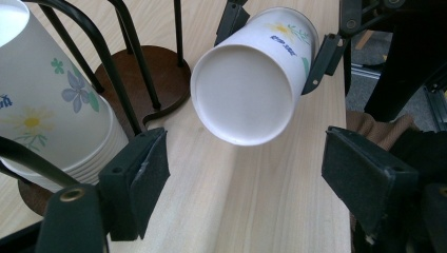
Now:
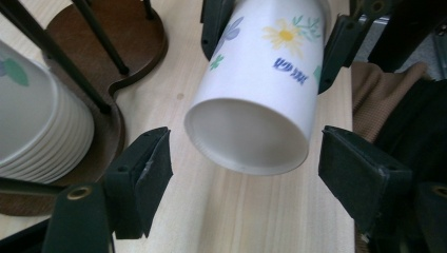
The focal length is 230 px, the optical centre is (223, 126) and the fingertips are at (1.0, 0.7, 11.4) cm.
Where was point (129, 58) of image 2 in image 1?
[161, 96]
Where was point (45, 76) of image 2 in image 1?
[107, 106]
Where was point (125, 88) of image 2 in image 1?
[155, 119]
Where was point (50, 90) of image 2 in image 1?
[108, 117]
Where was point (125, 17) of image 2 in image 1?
[161, 63]
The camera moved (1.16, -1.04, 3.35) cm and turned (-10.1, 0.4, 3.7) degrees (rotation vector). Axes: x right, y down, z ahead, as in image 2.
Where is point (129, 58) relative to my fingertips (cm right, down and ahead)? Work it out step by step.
Same point in image 1: (161, 96)
Lens distortion: small
Without the rotation = (161, 96) rotated by (10.1, -0.4, -3.7) degrees = (154, 58)
Parallax in x = 154 − 129 = 25 px
Pixels from centre = 154 − 223 = -69 px
Depth = (focal length × move right − pixels from centre × move ahead) / parallax = (230 × 1.16 − (-69) × 3.35) / 25 = (266.8 − (-231.15)) / 25 = 497.95 / 25 = 19.9 cm
Right of the camera ≈ -8.3 cm
Down from the camera ≈ -6.0 cm
From the fingertips = (right, down, depth) − fingertips = (-8.3, -6.0, 19.9) − (1.0, 0.7, 11.4) = (-9.3, -6.7, 8.5) cm
Between the fingers? no
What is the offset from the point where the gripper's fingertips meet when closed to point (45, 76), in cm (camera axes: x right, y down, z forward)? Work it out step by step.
Same point in image 1: (107, 106)
Lens distortion: small
Without the rotation = (107, 106) rotated by (10.1, -0.4, -3.7) degrees = (99, 72)
Parallax in x = 99 − 45 = 54 px
Pixels from centre = 99 − 223 = -124 px
Depth = (focal length × move right − pixels from centre × move ahead) / parallax = (230 × 1.16 − (-124) × 3.35) / 54 = (266.8 − (-415.4)) / 54 = 682.2 / 54 = 12.6 cm
Right of the camera ≈ -9.9 cm
Down from the camera ≈ -2.8 cm
From the fingertips = (right, down, depth) − fingertips = (-9.9, -2.8, 12.6) − (1.0, 0.7, 11.4) = (-10.9, -3.5, 1.2) cm
Between the fingers? no
